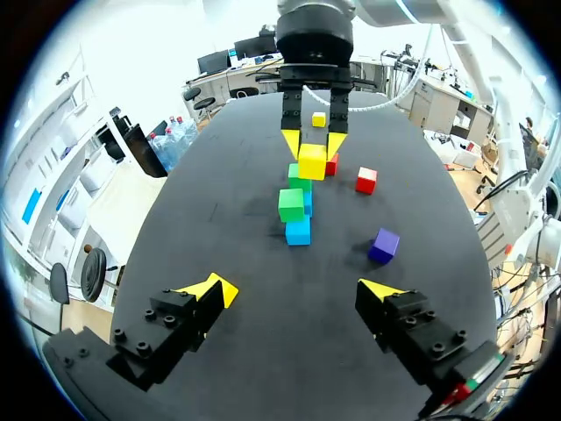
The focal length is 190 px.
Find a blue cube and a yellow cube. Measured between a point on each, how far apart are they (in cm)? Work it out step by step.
Blue cube: at (296, 231), depth ≈ 22.8 cm
Yellow cube: at (312, 157), depth ≈ 19.3 cm
Difference in the image plane ≈ 8.5 cm
Depth difference = 22.8 - 19.3 = 3.5 cm
Straight-line distance = sqrt(difference in the image plane^2 + depth difference^2) = sqrt(8.5^2 + 3.5^2) = 9.2 cm
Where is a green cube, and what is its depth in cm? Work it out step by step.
Location: (291, 197)
Edge pixels: (291, 189), (291, 221)
Size in the image = 221 - 189 = 32 px
Actual size ≈ 4.0 cm
Distance = focal length * actual size / size in the image = 190 * 4.0 / 32 = 23.8 cm
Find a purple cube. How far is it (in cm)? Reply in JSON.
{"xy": [382, 250], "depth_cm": 19.9}
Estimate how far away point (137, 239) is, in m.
0.287
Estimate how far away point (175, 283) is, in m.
0.228
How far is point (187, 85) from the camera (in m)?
1.924
